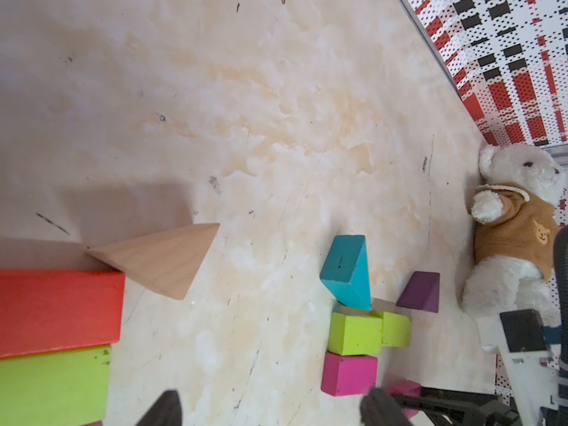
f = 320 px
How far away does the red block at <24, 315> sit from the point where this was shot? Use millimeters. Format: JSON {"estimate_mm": 117}
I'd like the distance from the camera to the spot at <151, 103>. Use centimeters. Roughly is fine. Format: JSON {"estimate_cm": 17}
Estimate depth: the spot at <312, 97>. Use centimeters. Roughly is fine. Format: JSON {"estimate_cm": 27}
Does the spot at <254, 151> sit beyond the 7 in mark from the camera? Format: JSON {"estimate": true}
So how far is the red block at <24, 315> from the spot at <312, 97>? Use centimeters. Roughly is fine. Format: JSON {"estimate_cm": 23}
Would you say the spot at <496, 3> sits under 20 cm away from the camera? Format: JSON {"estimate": false}
